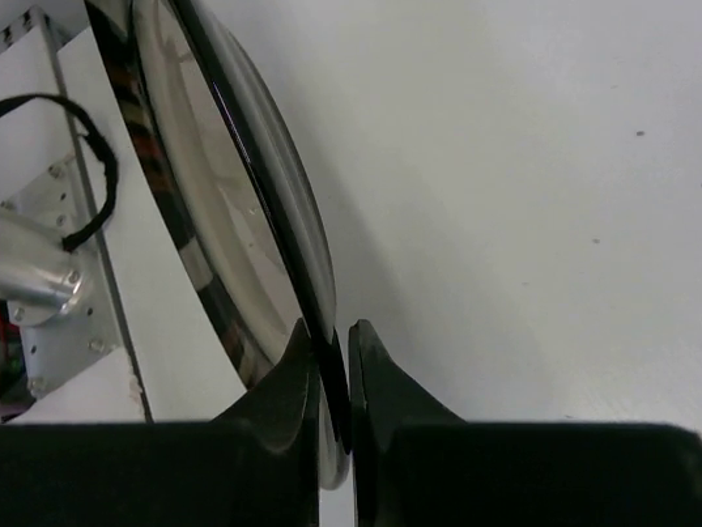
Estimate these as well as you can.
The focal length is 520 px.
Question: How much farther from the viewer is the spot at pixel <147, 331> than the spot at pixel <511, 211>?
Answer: 71 millimeters

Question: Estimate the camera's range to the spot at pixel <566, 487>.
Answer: 32 millimeters

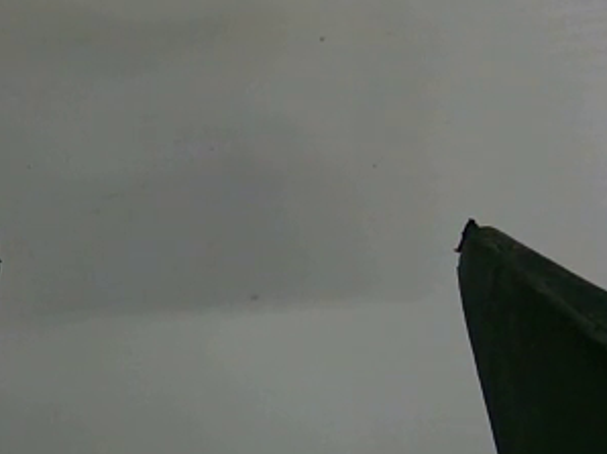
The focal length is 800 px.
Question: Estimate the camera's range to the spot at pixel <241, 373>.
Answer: 273 millimeters

